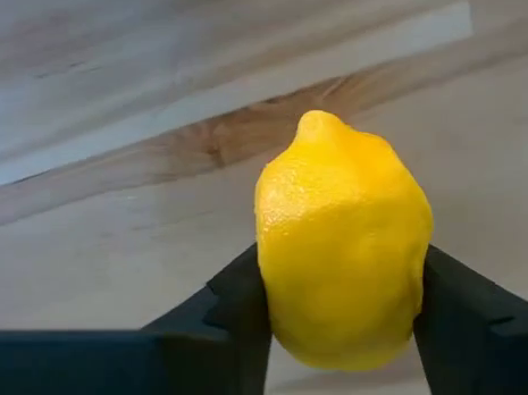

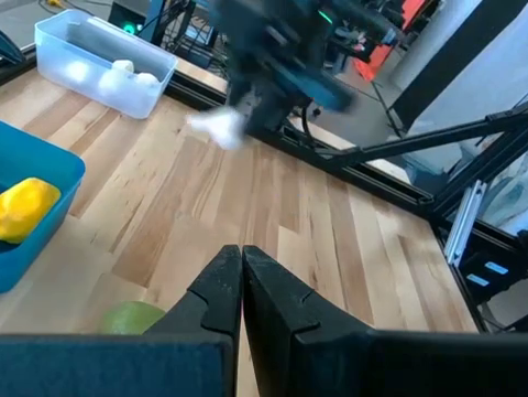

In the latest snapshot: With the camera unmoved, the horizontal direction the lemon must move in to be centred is right.
